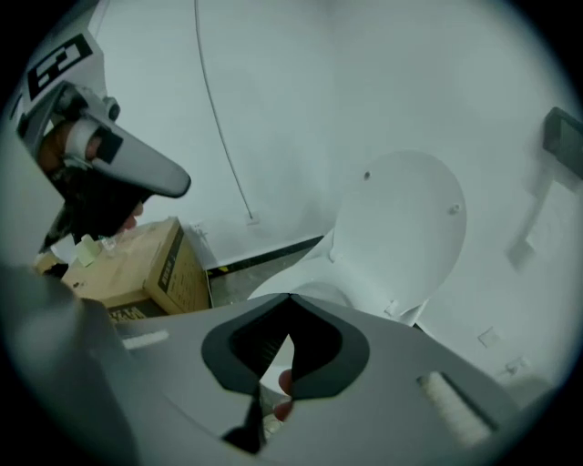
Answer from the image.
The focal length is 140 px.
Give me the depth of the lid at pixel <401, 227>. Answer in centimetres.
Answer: about 29.6 cm
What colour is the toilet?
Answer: The toilet is white.
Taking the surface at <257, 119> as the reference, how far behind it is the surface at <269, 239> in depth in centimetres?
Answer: about 41.6 cm
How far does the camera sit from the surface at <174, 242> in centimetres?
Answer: about 47.5 cm
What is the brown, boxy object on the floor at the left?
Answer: A cardboard box
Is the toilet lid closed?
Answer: No, it's raised.
